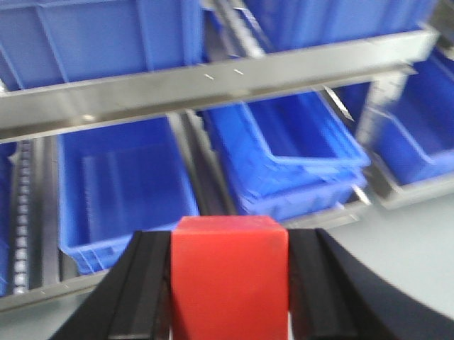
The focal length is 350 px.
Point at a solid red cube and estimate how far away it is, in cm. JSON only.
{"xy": [229, 274], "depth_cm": 9.8}
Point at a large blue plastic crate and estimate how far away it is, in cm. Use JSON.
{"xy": [125, 184], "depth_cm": 108.1}
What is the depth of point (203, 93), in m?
0.653
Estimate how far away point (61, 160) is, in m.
0.935
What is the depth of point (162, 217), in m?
1.012
